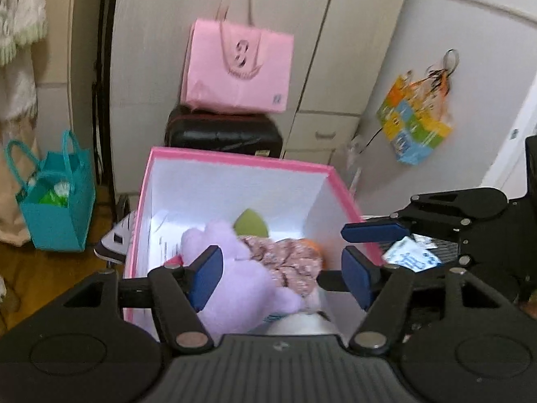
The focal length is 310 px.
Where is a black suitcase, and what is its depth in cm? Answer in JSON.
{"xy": [199, 130], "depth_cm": 84.5}
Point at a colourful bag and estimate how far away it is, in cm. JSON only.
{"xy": [237, 67], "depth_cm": 85.0}
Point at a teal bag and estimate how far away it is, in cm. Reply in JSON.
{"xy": [56, 227], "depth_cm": 68.8}
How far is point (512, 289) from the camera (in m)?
0.12
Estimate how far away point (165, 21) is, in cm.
77.5
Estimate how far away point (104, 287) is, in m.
0.08
